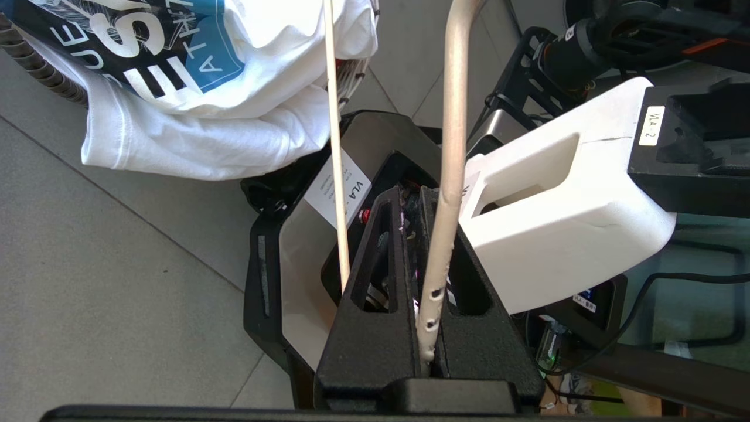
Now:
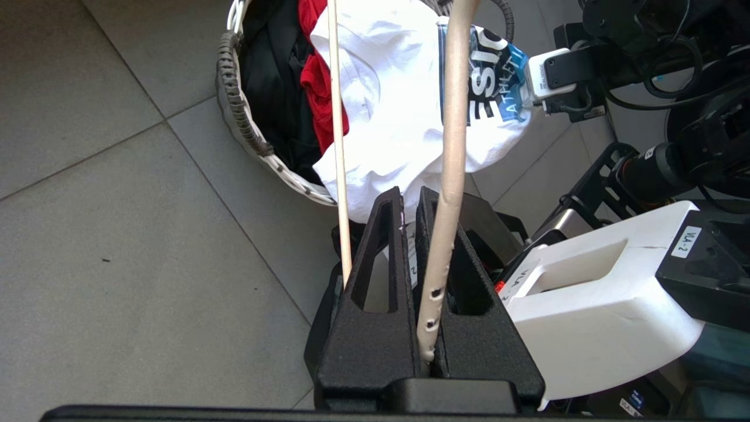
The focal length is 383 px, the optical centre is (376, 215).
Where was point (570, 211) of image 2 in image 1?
[500, 111]
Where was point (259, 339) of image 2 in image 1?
[187, 323]
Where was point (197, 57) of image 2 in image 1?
out of view
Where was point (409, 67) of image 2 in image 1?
out of view
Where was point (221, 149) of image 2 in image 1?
[59, 109]
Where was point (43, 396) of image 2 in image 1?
out of view
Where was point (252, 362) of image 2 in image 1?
[186, 350]
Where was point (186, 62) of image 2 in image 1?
out of view
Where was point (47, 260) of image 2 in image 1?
out of view
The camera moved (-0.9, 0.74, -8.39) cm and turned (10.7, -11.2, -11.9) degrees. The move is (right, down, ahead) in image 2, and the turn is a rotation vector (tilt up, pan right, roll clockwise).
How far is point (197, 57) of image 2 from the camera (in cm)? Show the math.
Same point in image 1: out of view, so can't triangulate
Depth by eye ≈ 66.6 cm
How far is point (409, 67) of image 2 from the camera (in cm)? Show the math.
Same point in image 1: out of view, so can't triangulate
Depth by eye ≈ 43.4 cm
